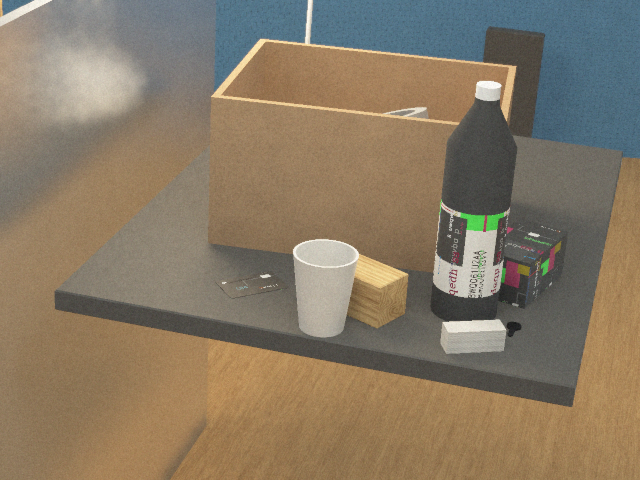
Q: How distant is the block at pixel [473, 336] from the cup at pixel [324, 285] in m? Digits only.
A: 0.20
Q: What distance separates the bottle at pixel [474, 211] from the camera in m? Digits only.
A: 1.63
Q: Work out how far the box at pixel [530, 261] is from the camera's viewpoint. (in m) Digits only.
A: 1.72
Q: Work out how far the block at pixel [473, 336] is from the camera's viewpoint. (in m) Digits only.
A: 1.62
